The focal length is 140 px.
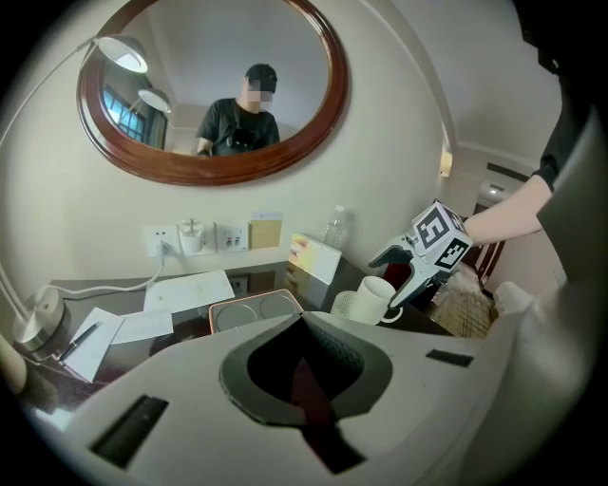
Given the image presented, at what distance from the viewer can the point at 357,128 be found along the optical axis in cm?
46.1

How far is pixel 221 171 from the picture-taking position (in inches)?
11.43

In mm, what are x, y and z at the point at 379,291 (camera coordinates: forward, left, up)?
(307, -189, -125)

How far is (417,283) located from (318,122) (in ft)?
1.569

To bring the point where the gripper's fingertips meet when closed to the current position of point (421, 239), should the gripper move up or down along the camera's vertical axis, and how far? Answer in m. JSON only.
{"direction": "up", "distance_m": 0.053}

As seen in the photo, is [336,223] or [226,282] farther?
[336,223]

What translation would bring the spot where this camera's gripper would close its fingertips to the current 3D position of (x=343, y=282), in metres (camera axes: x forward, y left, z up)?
(0.335, -0.132, -0.086)

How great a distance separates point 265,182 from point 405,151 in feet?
2.976

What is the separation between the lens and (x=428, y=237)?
0.178 meters

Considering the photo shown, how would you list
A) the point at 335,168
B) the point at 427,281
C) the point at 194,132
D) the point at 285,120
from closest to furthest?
the point at 427,281 → the point at 194,132 → the point at 285,120 → the point at 335,168

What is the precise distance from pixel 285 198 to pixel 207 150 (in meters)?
0.248

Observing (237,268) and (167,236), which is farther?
(237,268)

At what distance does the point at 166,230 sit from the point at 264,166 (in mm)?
296

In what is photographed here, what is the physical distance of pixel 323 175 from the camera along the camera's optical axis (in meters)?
0.466

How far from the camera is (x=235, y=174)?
30.8 cm

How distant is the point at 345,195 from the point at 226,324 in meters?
0.571

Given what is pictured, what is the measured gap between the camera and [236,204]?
0.360 metres

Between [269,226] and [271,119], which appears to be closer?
[271,119]

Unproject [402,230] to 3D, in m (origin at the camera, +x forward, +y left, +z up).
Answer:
(1.060, -0.857, 0.080)

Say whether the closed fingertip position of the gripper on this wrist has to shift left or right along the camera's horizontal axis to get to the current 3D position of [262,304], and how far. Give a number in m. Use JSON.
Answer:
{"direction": "left", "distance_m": 0.089}

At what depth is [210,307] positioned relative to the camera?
0.246 metres

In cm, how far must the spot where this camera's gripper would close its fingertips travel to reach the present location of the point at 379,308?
23.5

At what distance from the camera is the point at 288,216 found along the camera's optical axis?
459mm

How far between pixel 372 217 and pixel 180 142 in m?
0.834

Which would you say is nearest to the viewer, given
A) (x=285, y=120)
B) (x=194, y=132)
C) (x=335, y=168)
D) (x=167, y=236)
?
(x=194, y=132)

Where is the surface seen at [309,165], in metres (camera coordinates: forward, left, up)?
(0.427, -0.028, 0.236)

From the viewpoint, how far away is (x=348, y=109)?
408 mm
